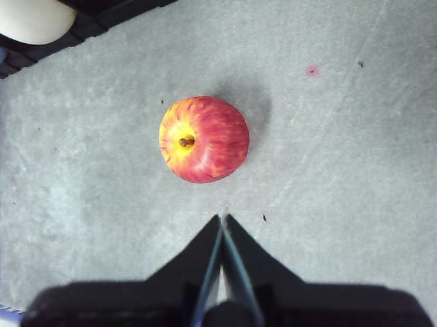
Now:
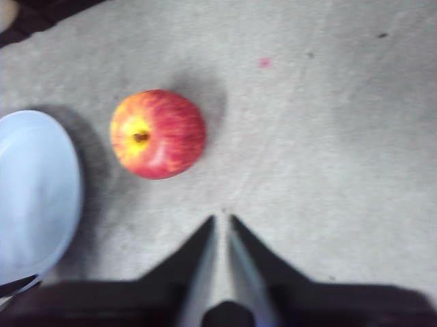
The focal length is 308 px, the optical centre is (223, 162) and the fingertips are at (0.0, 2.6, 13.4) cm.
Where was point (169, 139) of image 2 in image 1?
[214, 145]
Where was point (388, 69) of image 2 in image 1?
out of view
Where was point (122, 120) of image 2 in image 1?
[170, 125]
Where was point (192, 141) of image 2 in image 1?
[236, 148]
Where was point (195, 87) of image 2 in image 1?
[240, 94]
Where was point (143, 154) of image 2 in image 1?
[188, 158]
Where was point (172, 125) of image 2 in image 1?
[218, 132]
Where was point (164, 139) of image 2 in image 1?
[209, 145]
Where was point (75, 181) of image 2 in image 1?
[121, 180]
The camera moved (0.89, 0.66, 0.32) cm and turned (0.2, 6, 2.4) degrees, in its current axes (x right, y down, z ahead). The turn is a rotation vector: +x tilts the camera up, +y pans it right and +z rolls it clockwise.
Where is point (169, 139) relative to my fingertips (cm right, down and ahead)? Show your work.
In image 1: (214, 145)
Lens distortion: small
With the camera's turn undone = (214, 145) rotated by (-0.2, -6, -2.4) degrees = (181, 147)
Disparity in x = 181 - 169 = 12 px
Pixels from centre = 181 - 223 = -42 px
Depth = (focal length * move right - pixels from centre * move ahead) / disparity = (308 * 0.89 - (-42) * 0.32) / 12 = (274.12 - (-13.44)) / 12 = 287.56 / 12 = 24.0 cm
Right of the camera = (x - centre x) * depth / focal length = (169 - 223) * 24.0 / 308 = -4.2 cm
Down from the camera = (y - centre y) * depth / focal length = (139 - 162) * 24.0 / 308 = -1.8 cm
From the fingertips = (right, down, depth) - fingertips = (-4.2, -1.8, 24.0) - (0.0, 2.6, 13.4) = (-4.2, -4.4, 10.6) cm
Between the fingers? no
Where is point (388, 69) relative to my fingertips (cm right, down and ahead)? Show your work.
In image 1: out of view, so can't triangulate
Depth ~ 23.3 cm
Right of the camera = (x - centre x) * depth / focal length = (388 - 223) * 23.3 / 308 = 12.5 cm
Down from the camera = (y - centre y) * depth / focal length = (69 - 162) * 23.3 / 308 = -7.0 cm
From the fingertips = (right, down, depth) - fingertips = (12.5, -7.0, 23.3) - (0.0, 2.6, 13.4) = (12.5, -9.6, 9.9) cm
Between the fingers? no
